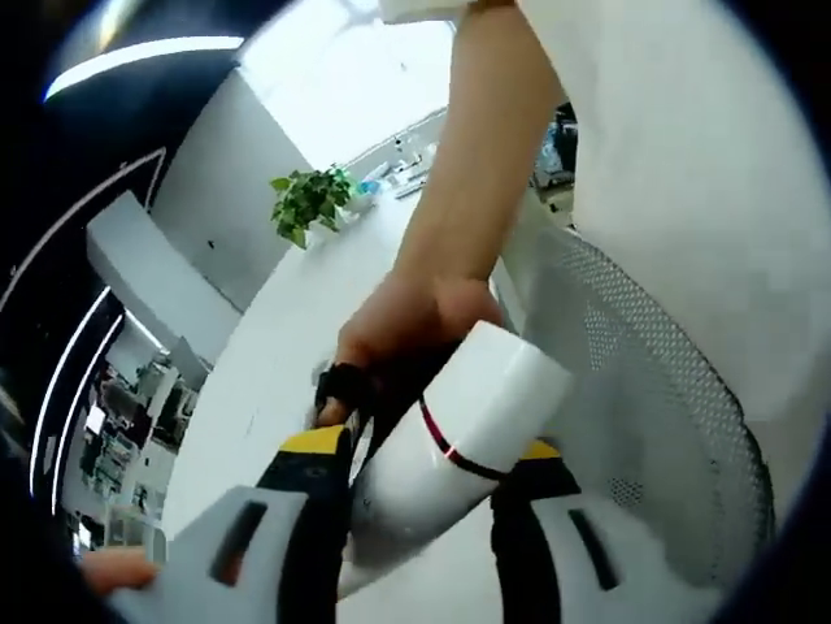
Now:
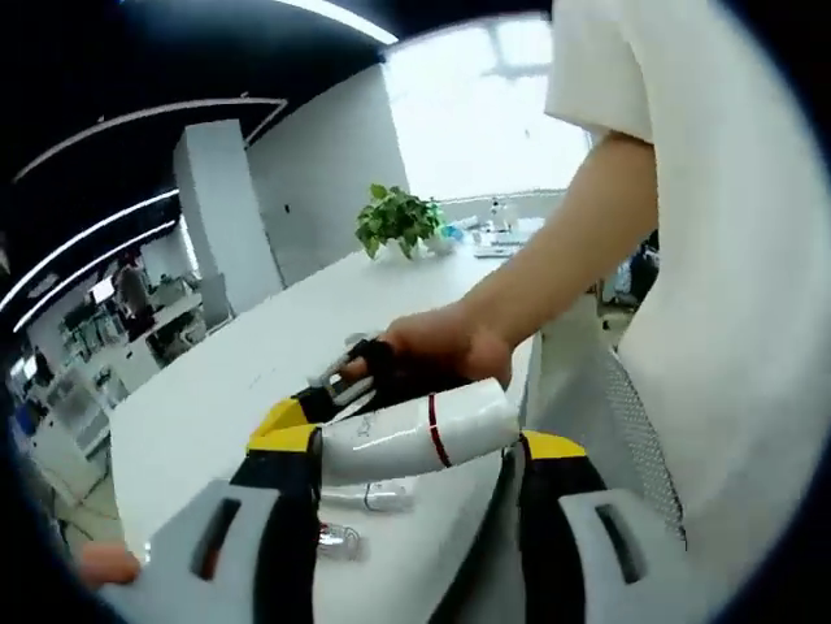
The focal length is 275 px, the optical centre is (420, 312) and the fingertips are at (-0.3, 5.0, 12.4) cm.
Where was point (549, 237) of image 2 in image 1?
[454, 146]
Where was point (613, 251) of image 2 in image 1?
[529, 134]
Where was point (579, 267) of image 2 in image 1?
[503, 163]
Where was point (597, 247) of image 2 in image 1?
[510, 133]
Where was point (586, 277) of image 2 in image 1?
[516, 173]
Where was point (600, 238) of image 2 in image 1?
[508, 124]
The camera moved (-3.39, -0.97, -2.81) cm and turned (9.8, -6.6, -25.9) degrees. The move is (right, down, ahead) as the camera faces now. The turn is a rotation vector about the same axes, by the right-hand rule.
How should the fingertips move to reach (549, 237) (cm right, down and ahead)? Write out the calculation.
In image 1: (454, 146)
Lens distortion: too large to triangulate
Estimated depth ≈ 20.6 cm
Right of the camera ≈ 10.9 cm
Down from the camera ≈ -6.3 cm
From the fingertips = (right, down, depth) − fingertips = (10.9, -6.3, 20.6) − (-0.3, 5.0, 12.4) = (11.2, -11.3, 8.2) cm
If I closed now, would that point be between the fingertips? no
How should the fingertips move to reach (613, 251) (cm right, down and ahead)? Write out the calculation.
In image 1: (529, 134)
Lens distortion: too large to triangulate
Estimated depth ≈ 18.8 cm
Right of the camera ≈ 16.5 cm
Down from the camera ≈ -5.2 cm
From the fingertips = (right, down, depth) − fingertips = (16.5, -5.2, 18.8) − (-0.3, 5.0, 12.4) = (16.8, -10.2, 6.4) cm
If I closed now, would that point be between the fingertips? no
